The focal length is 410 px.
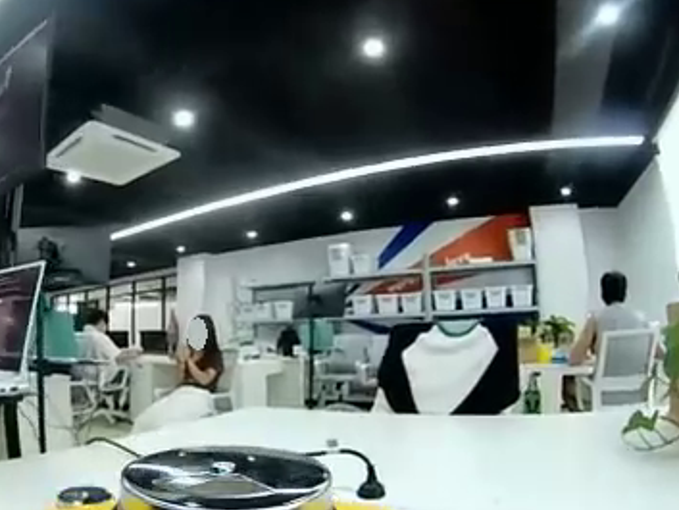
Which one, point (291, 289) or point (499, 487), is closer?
point (499, 487)

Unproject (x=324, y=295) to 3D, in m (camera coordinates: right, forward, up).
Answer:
(-0.145, 3.842, -0.380)

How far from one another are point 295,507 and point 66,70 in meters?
3.128

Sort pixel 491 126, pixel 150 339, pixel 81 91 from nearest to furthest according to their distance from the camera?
1. pixel 81 91
2. pixel 491 126
3. pixel 150 339

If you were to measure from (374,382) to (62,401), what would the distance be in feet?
9.964

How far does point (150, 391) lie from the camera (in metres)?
3.285

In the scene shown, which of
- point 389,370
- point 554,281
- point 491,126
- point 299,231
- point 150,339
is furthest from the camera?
point 299,231

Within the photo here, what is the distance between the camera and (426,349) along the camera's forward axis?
1.180m

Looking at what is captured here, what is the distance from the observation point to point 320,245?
582.3cm

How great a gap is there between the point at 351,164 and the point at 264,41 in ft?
6.414

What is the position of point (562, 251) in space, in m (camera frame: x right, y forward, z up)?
(2.780, 4.473, 0.167)

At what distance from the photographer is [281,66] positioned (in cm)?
277.2

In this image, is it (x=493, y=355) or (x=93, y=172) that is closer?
(x=493, y=355)

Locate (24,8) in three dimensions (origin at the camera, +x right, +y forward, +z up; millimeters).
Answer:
(-1651, 1543, 1609)

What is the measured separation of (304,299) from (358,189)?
1.825 m

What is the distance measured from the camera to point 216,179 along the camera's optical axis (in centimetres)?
436.9

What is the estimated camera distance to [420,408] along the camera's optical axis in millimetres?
1073

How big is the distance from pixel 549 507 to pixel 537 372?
7.481ft

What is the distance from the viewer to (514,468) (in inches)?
20.03

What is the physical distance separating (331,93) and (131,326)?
422.4 cm

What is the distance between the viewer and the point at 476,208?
17.020 ft

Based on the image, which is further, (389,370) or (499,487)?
(389,370)

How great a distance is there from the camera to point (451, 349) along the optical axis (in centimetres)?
112.9
